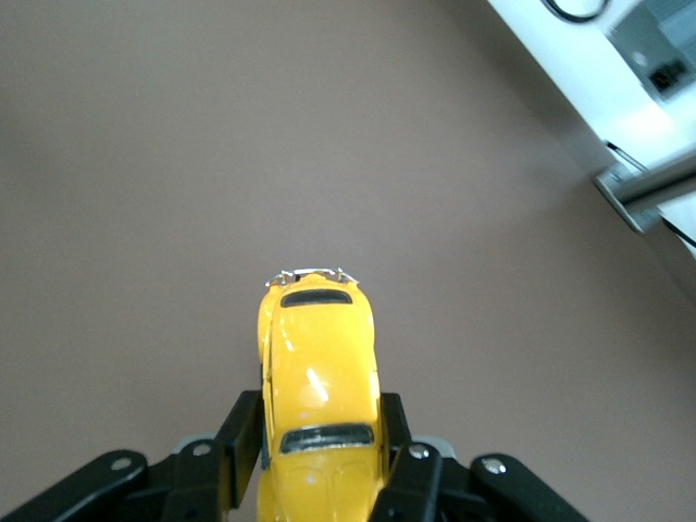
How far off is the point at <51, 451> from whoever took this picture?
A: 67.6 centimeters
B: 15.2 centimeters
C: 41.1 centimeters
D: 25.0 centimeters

C

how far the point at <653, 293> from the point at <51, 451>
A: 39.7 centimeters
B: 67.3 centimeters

B

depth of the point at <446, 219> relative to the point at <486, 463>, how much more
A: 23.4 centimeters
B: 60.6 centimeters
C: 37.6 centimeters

C

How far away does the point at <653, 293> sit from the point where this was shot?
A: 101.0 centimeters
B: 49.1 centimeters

B

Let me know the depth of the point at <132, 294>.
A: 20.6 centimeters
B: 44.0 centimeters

B

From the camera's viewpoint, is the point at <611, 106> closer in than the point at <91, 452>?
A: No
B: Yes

A

